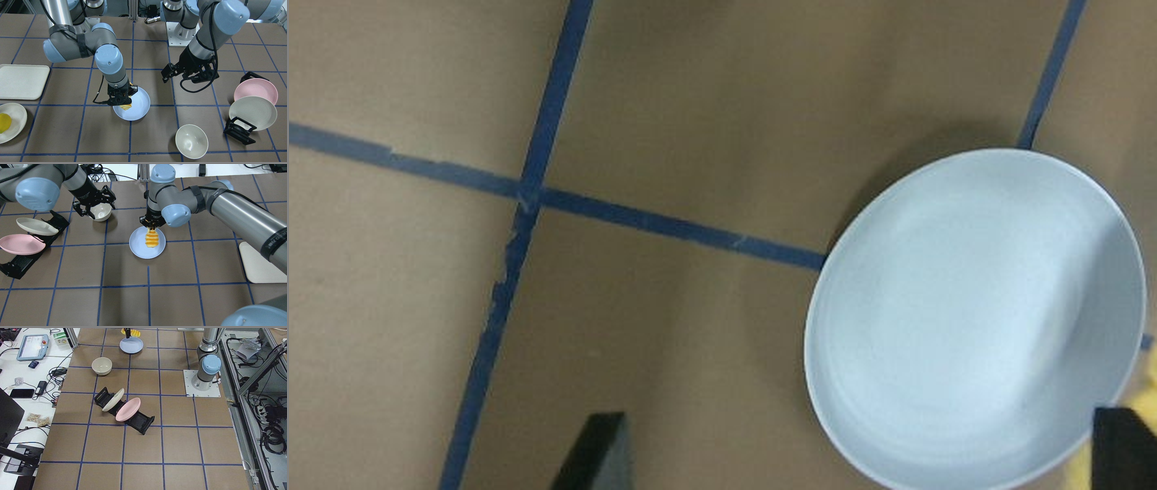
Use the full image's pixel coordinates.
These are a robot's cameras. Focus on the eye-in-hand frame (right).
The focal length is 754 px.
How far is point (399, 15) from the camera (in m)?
0.33
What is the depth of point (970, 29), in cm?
39.7
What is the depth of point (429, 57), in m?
0.34
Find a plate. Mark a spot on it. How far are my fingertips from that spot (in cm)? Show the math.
Where the fingertips would meet: pixel (856, 425), depth ≈ 16.0 cm
Plate: pixel (974, 329), depth ≈ 43.1 cm
Ahead = object depth - fingertip depth = 43.1 - 16.0 = 27.1 cm
Right of the fingertips ≈ 8.9 cm
Down from the fingertips ≈ 4.3 cm
Straight-line distance = √(ahead² + right² + down²) = √(27.1² + 8.9² + 4.3²) = 28.8 cm
